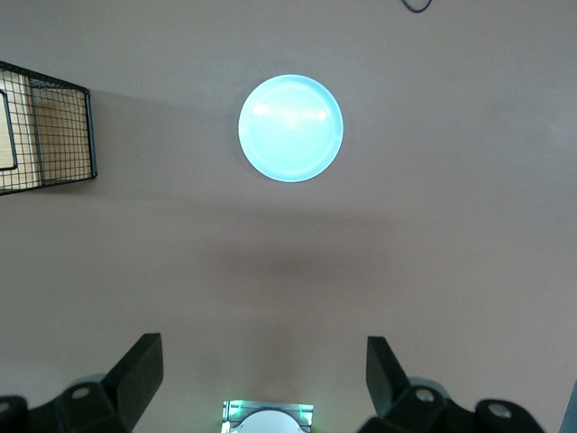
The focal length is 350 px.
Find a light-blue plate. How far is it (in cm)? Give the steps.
Pixel: (291, 117)
Edge pixels: (291, 75), (291, 181)
Size in pixels = 181 - 75 = 106 px
Real size ≈ 18.5 cm
Distance = focal length · real size / size in pixels = 350 · 18.5 / 106 = 61.1 cm
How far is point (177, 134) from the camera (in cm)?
62.9
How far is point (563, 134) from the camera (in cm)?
65.1
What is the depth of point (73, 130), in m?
0.60
